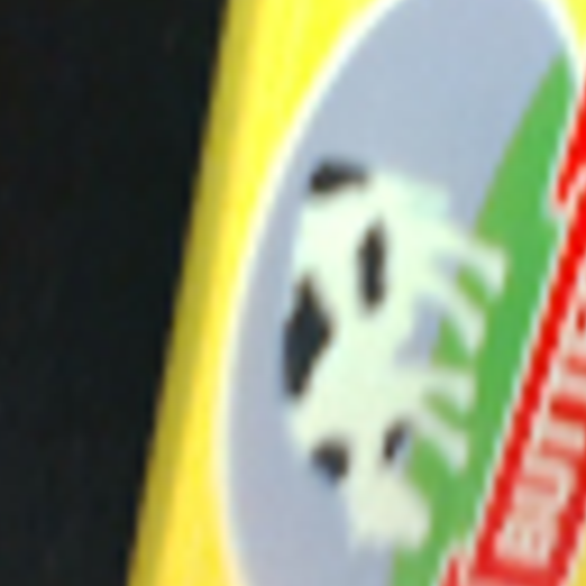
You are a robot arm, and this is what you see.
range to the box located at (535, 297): 72mm
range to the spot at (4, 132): 87mm
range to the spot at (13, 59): 84mm
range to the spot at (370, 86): 66mm
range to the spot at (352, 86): 66mm
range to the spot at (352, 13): 64mm
